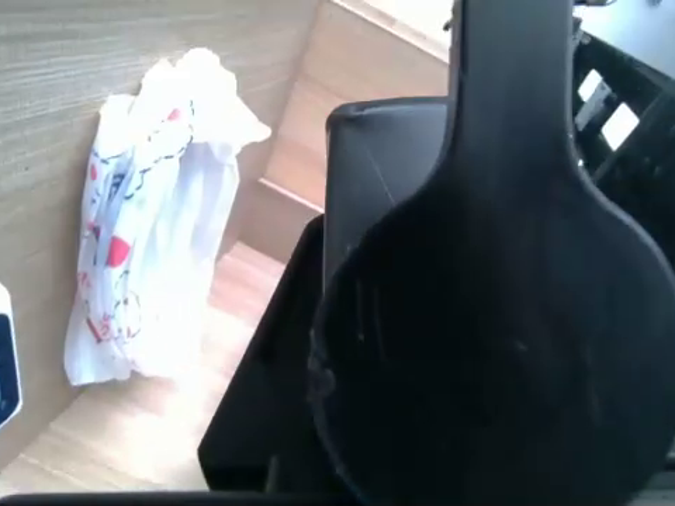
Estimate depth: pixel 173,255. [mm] 564
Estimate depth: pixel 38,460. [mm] 510
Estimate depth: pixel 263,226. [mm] 881
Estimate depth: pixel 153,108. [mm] 372
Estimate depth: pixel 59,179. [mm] 362
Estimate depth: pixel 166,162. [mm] 366
